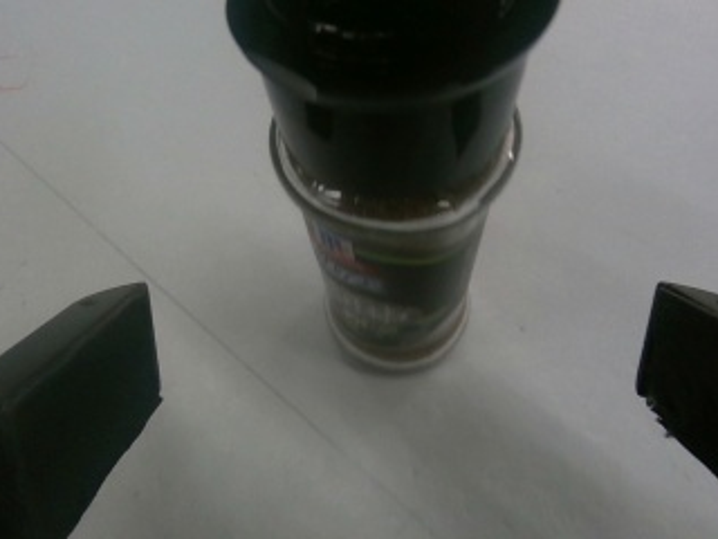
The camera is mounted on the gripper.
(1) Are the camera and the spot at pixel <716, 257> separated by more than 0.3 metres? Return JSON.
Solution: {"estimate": false}
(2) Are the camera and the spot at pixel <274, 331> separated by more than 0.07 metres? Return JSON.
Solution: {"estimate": true}
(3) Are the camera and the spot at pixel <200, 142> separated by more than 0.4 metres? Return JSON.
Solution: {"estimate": false}
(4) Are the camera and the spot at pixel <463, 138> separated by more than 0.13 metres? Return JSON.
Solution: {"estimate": false}
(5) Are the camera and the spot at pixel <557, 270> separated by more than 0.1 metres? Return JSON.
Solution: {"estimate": true}
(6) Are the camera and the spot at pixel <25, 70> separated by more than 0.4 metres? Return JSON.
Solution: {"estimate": false}
